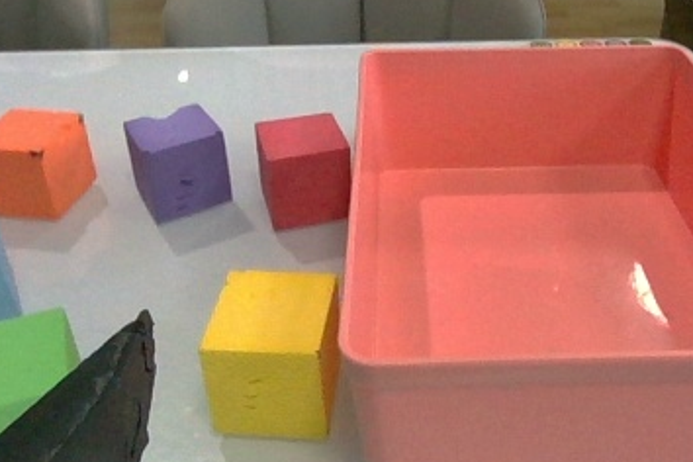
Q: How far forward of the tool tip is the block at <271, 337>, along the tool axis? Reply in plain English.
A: Projected onto the approach axis, the distance from the fingertips to the block at <271, 337> comes to 212 mm.
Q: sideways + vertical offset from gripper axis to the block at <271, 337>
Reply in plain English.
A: The in-plane displacement from the gripper axis to the block at <271, 337> amounts to 64 mm to the left and 201 mm down.
